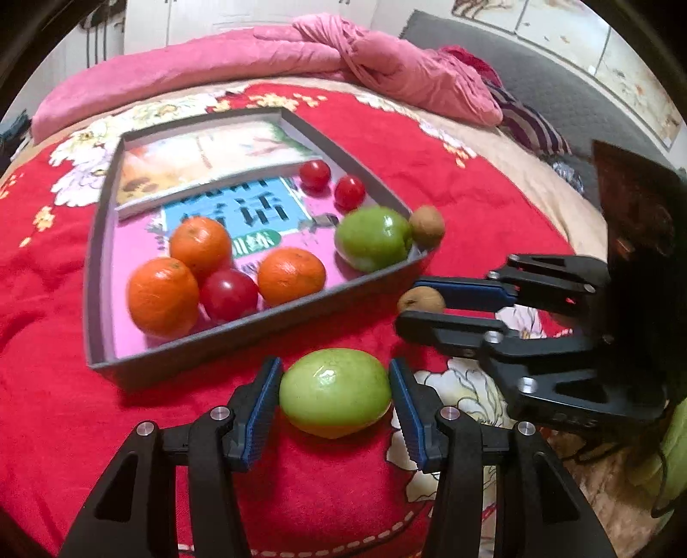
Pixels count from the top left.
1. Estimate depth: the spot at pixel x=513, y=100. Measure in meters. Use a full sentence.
The spot at pixel x=513, y=100 appears at a camera distance of 0.785 meters.
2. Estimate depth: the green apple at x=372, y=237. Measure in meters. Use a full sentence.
The green apple at x=372, y=237 appears at a camera distance of 0.153 meters.
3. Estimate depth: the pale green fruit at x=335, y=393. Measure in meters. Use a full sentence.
The pale green fruit at x=335, y=393 appears at a camera distance of 0.096 meters.
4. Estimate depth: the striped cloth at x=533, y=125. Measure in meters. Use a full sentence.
The striped cloth at x=533, y=125 appears at a camera distance of 0.704 meters.
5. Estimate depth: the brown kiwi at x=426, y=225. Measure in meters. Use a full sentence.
The brown kiwi at x=426, y=225 appears at a camera distance of 0.159 meters.
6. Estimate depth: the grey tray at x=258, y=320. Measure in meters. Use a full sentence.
The grey tray at x=258, y=320 appears at a camera distance of 0.116 meters.
